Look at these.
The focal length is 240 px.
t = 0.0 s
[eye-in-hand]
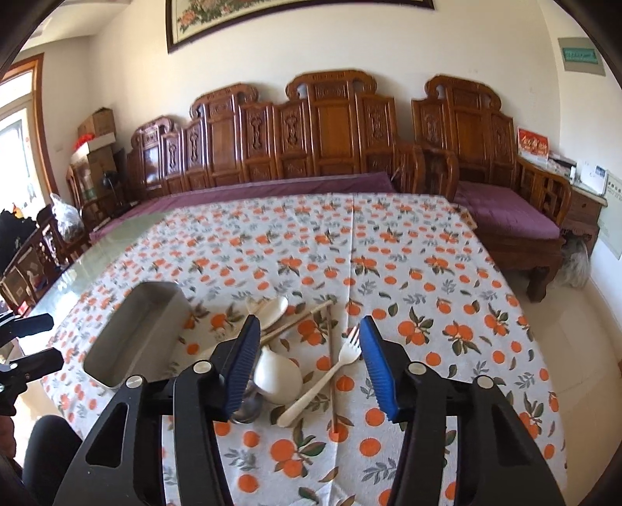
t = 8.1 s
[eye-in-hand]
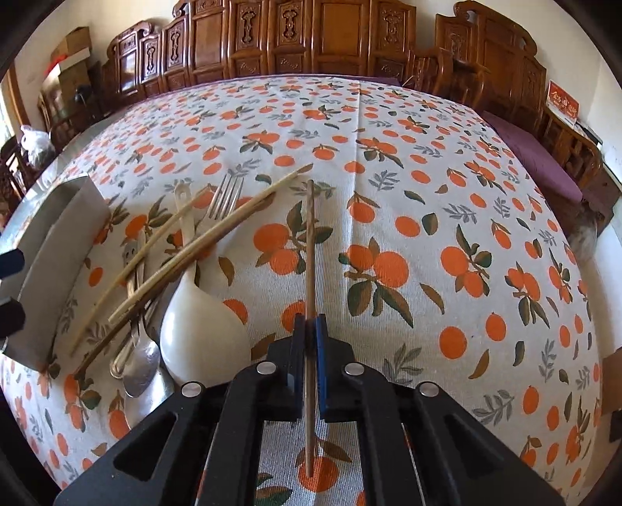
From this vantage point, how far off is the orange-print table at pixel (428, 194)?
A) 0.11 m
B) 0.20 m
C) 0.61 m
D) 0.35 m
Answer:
B)
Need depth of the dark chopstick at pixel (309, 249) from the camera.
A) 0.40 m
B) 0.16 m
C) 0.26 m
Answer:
B)
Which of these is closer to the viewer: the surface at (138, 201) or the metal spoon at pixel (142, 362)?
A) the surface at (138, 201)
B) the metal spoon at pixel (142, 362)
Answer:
B)
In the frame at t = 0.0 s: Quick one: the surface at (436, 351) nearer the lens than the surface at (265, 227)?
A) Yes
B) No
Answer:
A)
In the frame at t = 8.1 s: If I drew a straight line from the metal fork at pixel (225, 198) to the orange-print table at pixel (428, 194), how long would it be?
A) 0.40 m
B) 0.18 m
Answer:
B)
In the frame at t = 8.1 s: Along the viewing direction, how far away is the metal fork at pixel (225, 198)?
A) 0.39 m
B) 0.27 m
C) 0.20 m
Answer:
C)
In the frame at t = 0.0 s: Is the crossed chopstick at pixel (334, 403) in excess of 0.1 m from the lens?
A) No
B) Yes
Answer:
B)
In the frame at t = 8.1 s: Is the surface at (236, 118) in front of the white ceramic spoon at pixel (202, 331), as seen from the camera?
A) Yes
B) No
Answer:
B)
